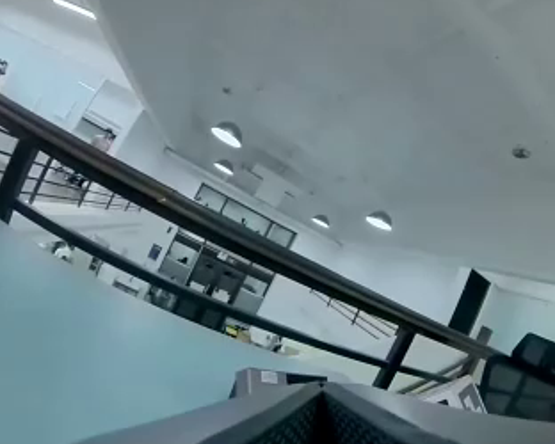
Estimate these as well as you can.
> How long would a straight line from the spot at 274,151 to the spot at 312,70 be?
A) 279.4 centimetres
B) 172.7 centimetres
A) 279.4 centimetres
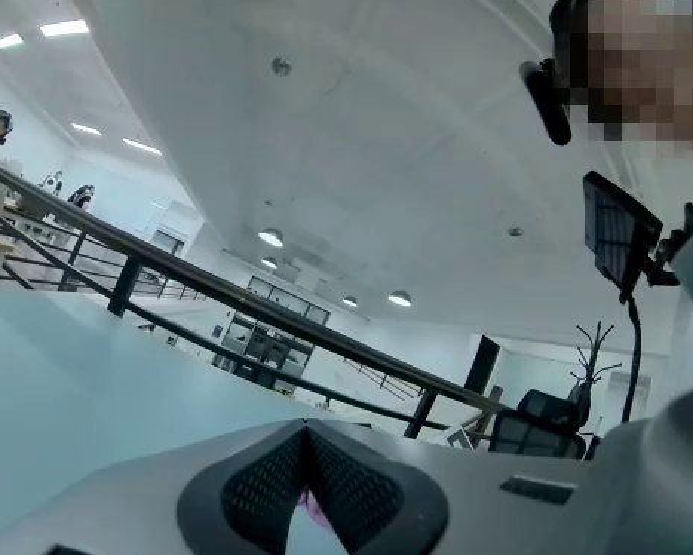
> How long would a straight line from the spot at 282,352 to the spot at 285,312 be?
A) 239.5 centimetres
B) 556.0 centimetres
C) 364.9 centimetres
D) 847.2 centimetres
D) 847.2 centimetres
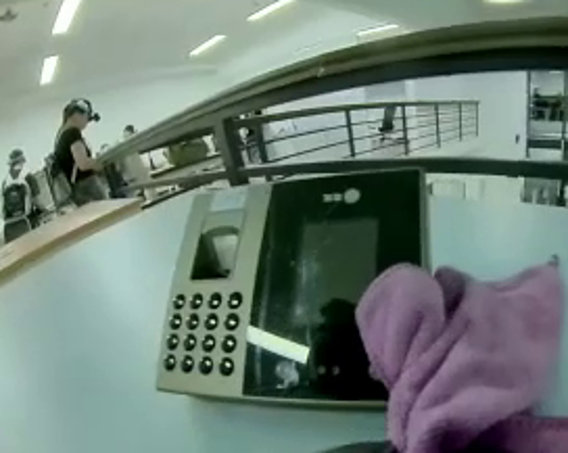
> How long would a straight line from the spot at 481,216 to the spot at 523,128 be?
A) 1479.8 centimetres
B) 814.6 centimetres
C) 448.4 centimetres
B) 814.6 centimetres
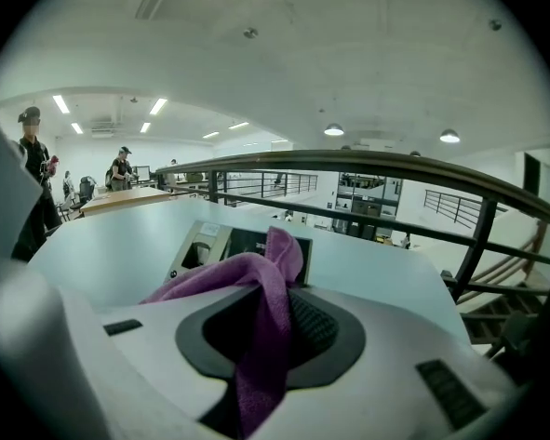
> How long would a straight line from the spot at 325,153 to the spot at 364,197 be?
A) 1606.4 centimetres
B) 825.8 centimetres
B) 825.8 centimetres
